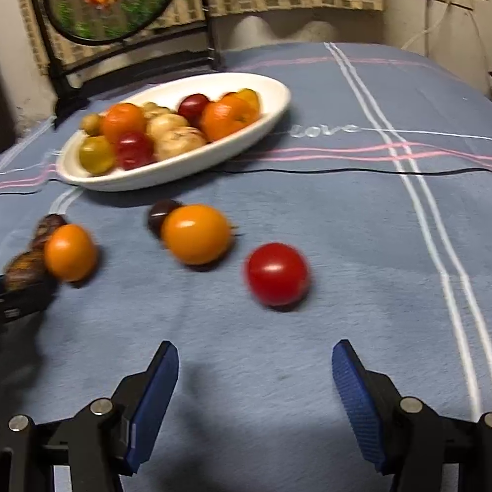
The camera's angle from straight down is 44°.
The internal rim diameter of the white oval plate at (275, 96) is 241 millimetres.
